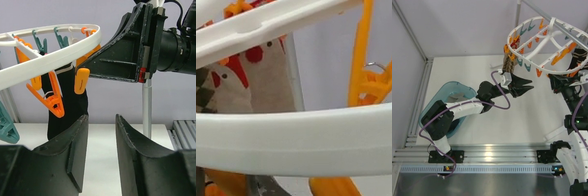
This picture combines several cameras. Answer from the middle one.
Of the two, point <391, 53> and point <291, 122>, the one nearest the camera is point <291, 122>.
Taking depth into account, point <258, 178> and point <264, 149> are 1.2 centimeters apart.
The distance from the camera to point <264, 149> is 10.8 centimeters.
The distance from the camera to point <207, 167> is 12.0 centimeters.
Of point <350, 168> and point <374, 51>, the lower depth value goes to point <350, 168>.
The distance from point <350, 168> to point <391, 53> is 54.8 centimeters.
